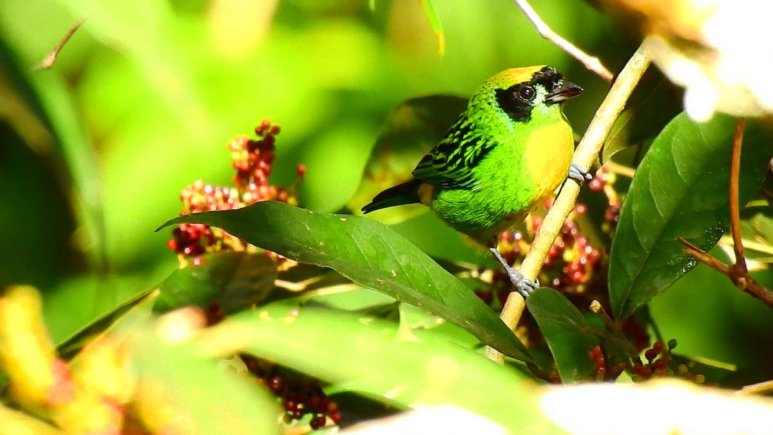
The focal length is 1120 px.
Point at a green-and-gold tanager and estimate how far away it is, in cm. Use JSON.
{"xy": [497, 160], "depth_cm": 61.1}
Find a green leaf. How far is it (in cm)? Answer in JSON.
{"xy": [363, 260], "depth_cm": 44.5}
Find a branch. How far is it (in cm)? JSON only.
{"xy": [571, 187], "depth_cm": 51.1}
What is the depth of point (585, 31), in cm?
61.8
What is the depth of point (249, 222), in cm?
43.1
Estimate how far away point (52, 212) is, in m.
0.596
